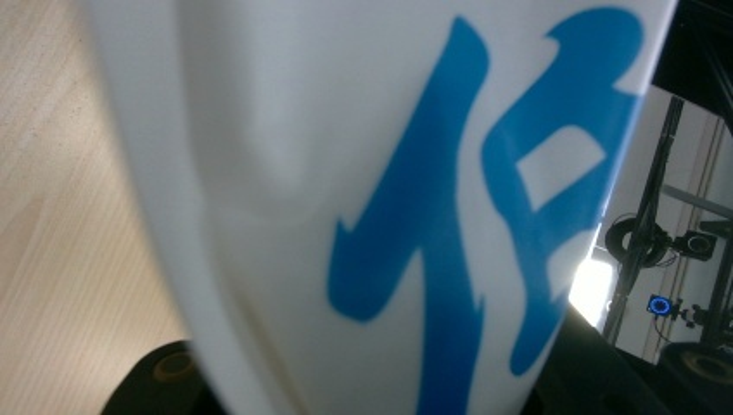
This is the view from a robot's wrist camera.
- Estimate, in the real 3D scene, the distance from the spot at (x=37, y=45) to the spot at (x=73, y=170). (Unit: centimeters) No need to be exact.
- ~6 centimeters.
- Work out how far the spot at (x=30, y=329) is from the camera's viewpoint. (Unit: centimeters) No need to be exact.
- ~19 centimeters.
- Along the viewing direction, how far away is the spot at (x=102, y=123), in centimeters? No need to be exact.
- ~18 centimeters.
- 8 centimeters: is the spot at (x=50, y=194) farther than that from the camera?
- Yes.
